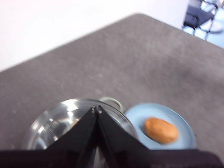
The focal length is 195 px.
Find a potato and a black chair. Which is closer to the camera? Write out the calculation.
Potato: pixel (161, 130), depth ≈ 52.8 cm
Black chair: pixel (198, 11), depth ≈ 201.5 cm
Comparison: 52.8 < 201.5
Answer: potato
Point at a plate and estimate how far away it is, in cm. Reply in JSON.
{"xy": [177, 117], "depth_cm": 60.3}
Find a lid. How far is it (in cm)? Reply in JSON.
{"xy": [56, 124], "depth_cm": 47.9}
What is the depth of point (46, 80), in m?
0.758
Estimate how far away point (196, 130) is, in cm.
59.0
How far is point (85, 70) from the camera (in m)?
0.807
